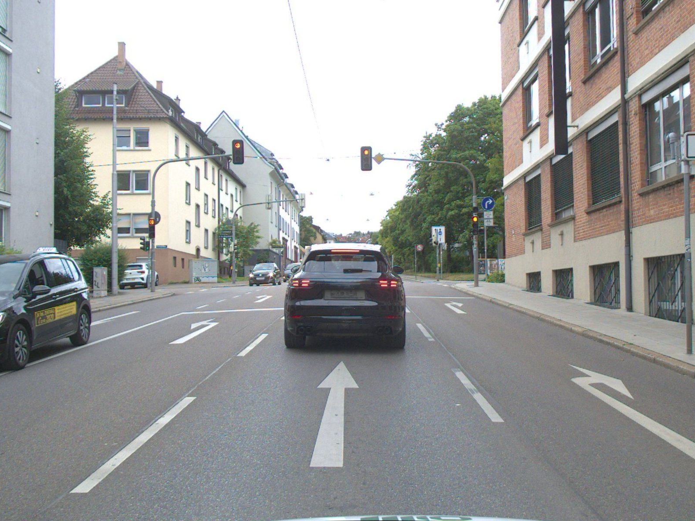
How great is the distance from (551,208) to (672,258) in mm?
9242

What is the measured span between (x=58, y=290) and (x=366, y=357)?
198 inches

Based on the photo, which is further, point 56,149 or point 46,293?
point 56,149

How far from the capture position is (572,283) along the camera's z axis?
2250cm

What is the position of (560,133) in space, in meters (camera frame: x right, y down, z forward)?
(6.45, -3.65, 20.91)

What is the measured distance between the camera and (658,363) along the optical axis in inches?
402

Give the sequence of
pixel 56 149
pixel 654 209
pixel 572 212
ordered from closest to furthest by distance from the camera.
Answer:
pixel 654 209 → pixel 572 212 → pixel 56 149

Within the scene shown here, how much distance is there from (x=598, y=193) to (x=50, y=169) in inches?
863

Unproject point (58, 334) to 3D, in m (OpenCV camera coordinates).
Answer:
(-4.70, 1.15, 11.64)

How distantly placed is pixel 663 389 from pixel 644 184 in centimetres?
907

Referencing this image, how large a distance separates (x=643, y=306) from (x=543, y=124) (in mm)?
10455

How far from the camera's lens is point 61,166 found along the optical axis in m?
31.4

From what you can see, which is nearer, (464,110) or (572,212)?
(572,212)

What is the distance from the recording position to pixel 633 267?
1652cm

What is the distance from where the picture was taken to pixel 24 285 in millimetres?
11501

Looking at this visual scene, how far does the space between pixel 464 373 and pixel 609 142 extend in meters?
12.0

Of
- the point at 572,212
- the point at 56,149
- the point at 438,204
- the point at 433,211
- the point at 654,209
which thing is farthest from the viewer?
the point at 433,211

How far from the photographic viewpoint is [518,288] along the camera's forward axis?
28.4 m

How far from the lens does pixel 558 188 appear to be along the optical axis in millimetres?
23645

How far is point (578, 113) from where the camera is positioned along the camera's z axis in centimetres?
2100

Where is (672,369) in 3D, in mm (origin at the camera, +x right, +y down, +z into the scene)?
(4591, 1465, 9718)

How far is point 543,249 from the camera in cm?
2528

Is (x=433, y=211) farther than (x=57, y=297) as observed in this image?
Yes
